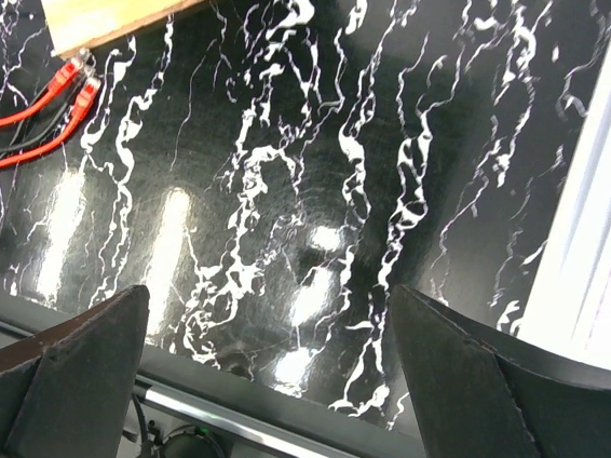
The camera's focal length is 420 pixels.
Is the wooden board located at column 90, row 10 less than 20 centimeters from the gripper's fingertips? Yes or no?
No
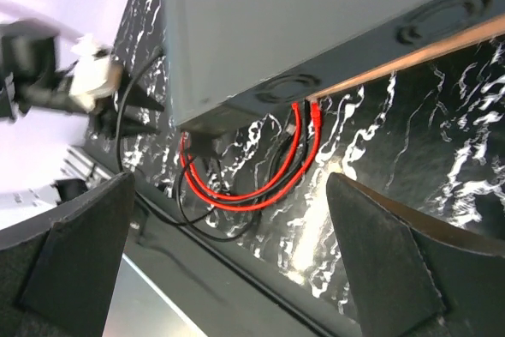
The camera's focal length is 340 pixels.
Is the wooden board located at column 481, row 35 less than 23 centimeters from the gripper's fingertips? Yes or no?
No
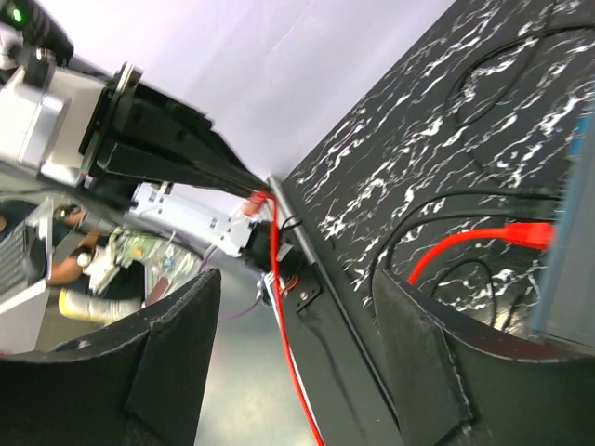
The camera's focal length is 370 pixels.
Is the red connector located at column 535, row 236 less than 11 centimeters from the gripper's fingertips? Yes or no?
No
